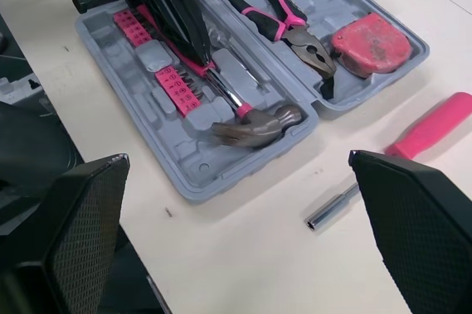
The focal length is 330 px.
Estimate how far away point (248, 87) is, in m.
0.264
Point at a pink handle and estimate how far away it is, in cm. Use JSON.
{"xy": [435, 126], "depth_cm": 24.9}
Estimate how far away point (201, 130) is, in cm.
24.3
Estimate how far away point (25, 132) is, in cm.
36.8
